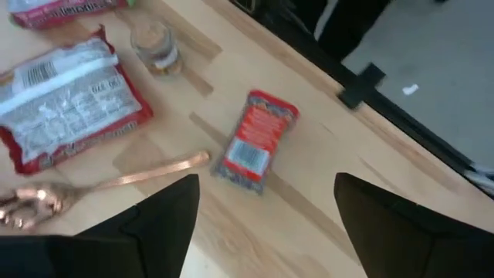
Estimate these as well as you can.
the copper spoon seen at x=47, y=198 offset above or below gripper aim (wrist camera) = Down: 7.9cm.
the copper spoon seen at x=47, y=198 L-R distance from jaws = Left: 20.7cm.
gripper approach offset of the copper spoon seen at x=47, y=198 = 11.1cm.
